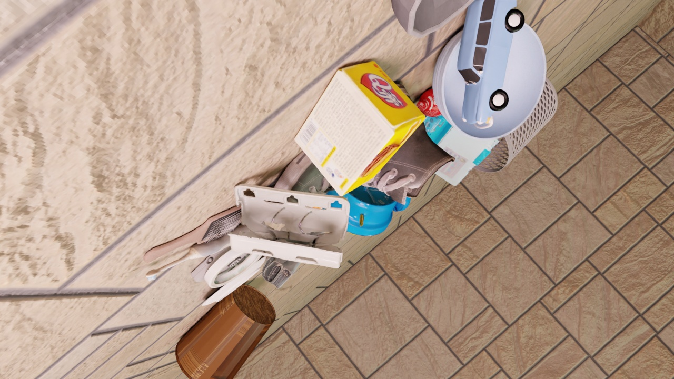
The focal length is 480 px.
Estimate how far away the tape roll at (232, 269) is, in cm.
66.3
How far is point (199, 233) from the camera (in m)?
0.53
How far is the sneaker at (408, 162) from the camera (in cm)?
59.7
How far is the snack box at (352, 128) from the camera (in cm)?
48.8
